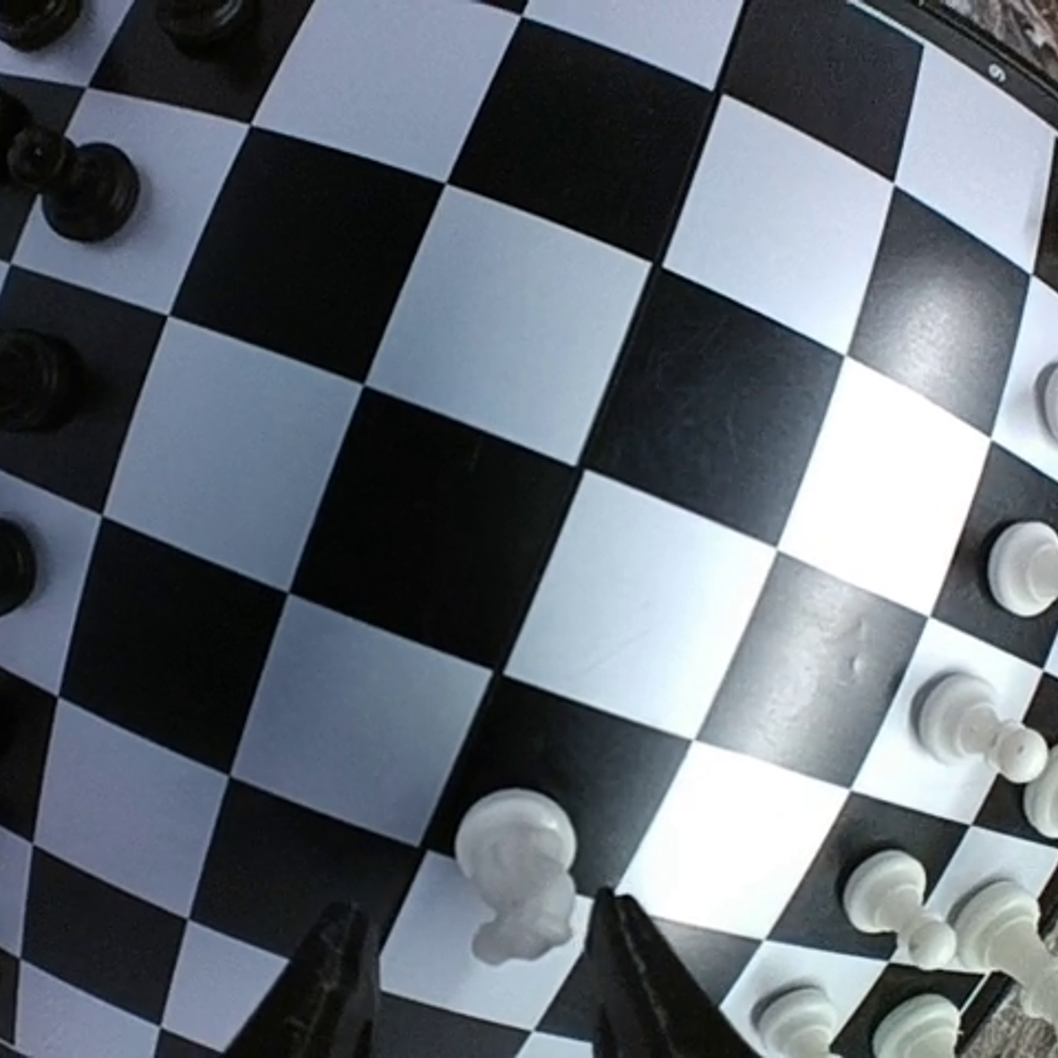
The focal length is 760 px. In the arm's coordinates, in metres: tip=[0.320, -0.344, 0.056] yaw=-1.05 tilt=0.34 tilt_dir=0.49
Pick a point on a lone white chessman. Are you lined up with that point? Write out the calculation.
Lone white chessman: pixel (519, 876)
Going straight down, the gripper lands at: (484, 932)
Error right in the image ≈ 0.004 m
Error up in the image ≈ 0.008 m
Image right, in the arm's axes = (cos(yaw), sin(yaw)) = (cos(-1.05), sin(-1.05)) = (0.498, -0.867)
Image up, in the arm's axes = (-sin(yaw), cos(yaw)) = (0.867, 0.498)
Move = error right · image right + error up · image up = 0.004 · (0.498, -0.867) + 0.008 · (0.867, 0.498) = (0.009, 0.001) m
New position = tip + move = (0.320, -0.344) + (0.009, 0.001) = (0.329, -0.343) m
Distance to move = √(0.009² + 0.001²) = 0.009 m
Lined up (within 0.02 m)? 0.009 < 0.02, so yes
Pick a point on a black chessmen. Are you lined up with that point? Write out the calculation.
Black chessmen: pixel (23, 380)
Going straight down, the gripper lands at: (484, 932)
Error right in the image ≈ -0.065 m
Error up in the image ≈ 0.076 m
Image right, in the arm's axes = (cos(yaw), sin(yaw)) = (cos(-1.05), sin(-1.05)) = (0.498, -0.867)
Image up, in the arm's axes = (-sin(yaw), cos(yaw)) = (0.867, 0.498)
Move = error right · image right + error up · image up = -0.065 · (0.498, -0.867) + 0.076 · (0.867, 0.498) = (0.034, 0.094) m
New position = tip + move = (0.320, -0.344) + (0.034, 0.094) = (0.354, -0.250) m
Distance to move = √(0.034² + 0.094²) = 0.100 m
Lined up (within 0.02 m)? 0.100 ≥ 0.02, so no
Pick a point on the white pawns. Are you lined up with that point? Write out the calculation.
White pawns: pixel (1045, 569)
Going straight down, the gripper lands at: (484, 932)
Error right in the image ≈ 0.093 m
Error up in the image ≈ 0.045 m
Image right, in the arm's axes = (cos(yaw), sin(yaw)) = (cos(-1.05), sin(-1.05)) = (0.498, -0.867)
Image up, in the arm's axes = (-sin(yaw), cos(yaw)) = (0.867, 0.498)
Move = error right · image right + error up · image up = 0.093 · (0.498, -0.867) + 0.045 · (0.867, 0.498) = (0.085, -0.058) m
New position = tip + move = (0.320, -0.344) + (0.085, -0.058) = (0.405, -0.402) m
Distance to move = √(0.085² + (-0.058)²) = 0.103 m
Lined up (within 0.02 m)? 0.103 ≥ 0.02, so no
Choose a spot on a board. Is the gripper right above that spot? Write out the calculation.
Board: pixel (441, 530)
Going straight down, the gripper lands at: (484, 932)
Error right in the image ≈ -0.005 m
Error up in the image ≈ 0.052 m
Image right, in the arm's axes = (cos(yaw), sin(yaw)) = (cos(-1.05), sin(-1.05)) = (0.498, -0.867)
Image up, in the arm's axes = (-sin(yaw), cos(yaw)) = (0.867, 0.498)
Move = error right · image right + error up · image up = -0.005 · (0.498, -0.867) + 0.052 · (0.867, 0.498) = (0.043, 0.030) m
New position = tip + move = (0.320, -0.344) + (0.043, 0.030) = (0.363, -0.314) m
Distance to move = √(0.043² + 0.030²) = 0.052 m
Lined up (within 0.02 m)? 0.052 ≥ 0.02, so no
